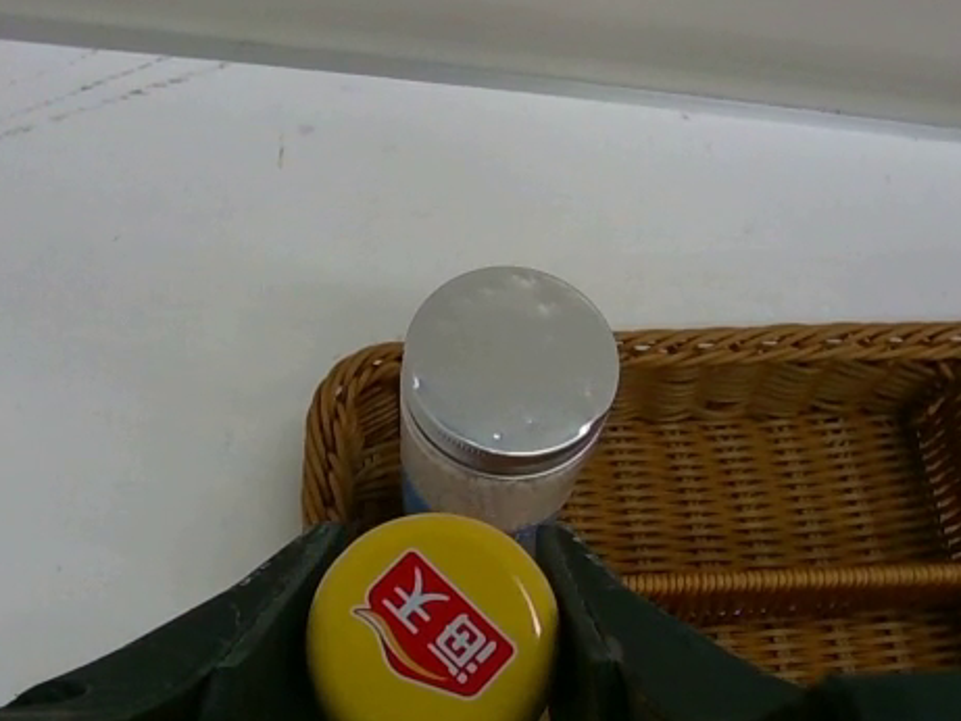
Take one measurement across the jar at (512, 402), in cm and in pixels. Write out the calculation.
True size ≈ 5.4 cm
Opposite edges: (402, 370), (600, 428)
Apparent size = √((600 − 402)² + (428 − 370)²) = 206 px
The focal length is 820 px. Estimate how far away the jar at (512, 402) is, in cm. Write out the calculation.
Depth = focal length × true size ÷ apparent size = 820 × 5.4 ÷ 206 = 21.5 cm
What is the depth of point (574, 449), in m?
0.208
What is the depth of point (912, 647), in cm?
33.8
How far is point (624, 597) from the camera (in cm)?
10.4
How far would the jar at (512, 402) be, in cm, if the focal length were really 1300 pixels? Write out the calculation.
Depth = focal length × true size ÷ apparent size = 1300 × 5.4 ÷ 206 = 34.1 cm
